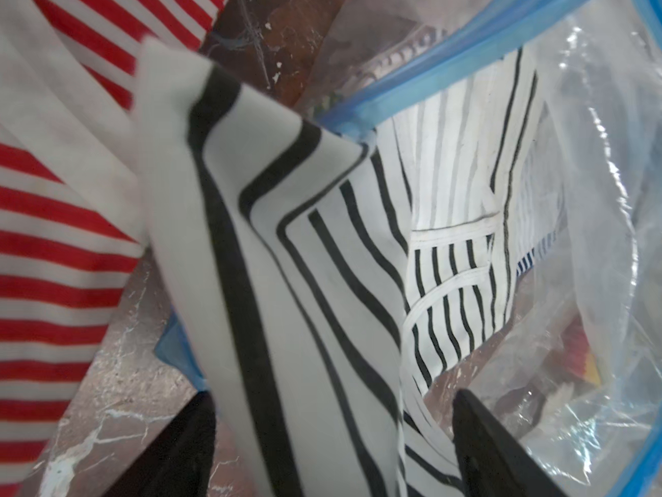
| horizontal and vertical end effector correction for the red-striped garment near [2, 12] (inches; positive means left and up) | (3, 4) |
| forward reach from the gripper tips to the red-striped garment (inches) | 1 |
